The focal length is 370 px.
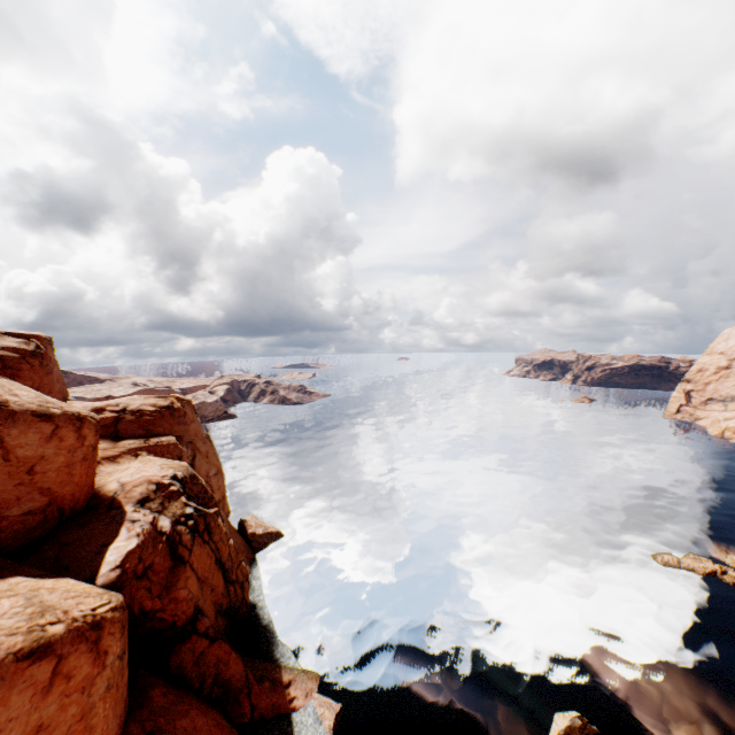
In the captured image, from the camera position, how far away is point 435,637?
33.1 m

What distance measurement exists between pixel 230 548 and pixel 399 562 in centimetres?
2031

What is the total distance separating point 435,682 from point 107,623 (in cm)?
2426

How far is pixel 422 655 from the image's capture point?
103 ft

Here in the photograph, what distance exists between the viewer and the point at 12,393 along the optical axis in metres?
26.0

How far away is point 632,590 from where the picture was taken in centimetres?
3841

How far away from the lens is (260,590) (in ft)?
131

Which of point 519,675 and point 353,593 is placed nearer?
point 519,675

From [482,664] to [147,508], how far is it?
30.0m

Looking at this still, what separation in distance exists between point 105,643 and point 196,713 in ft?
27.5

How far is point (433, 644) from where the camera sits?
32.4 meters

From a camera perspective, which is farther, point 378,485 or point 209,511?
point 378,485

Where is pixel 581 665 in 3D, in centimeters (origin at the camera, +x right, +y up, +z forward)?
(1750, -2435, 3003)

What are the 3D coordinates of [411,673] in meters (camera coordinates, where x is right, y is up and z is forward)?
(3.58, -24.76, 29.73)

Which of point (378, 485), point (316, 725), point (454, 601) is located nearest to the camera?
point (316, 725)

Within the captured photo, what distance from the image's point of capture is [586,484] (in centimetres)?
6519

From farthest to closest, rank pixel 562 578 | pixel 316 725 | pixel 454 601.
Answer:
pixel 562 578 > pixel 454 601 > pixel 316 725

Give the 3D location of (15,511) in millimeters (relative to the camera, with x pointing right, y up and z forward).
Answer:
(-23032, -9431, 24047)

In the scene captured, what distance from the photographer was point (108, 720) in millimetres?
17938

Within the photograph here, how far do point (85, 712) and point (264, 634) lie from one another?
19098mm

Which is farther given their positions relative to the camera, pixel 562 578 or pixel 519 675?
pixel 562 578

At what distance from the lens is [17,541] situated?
2422 cm

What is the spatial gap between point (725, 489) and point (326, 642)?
69852 millimetres
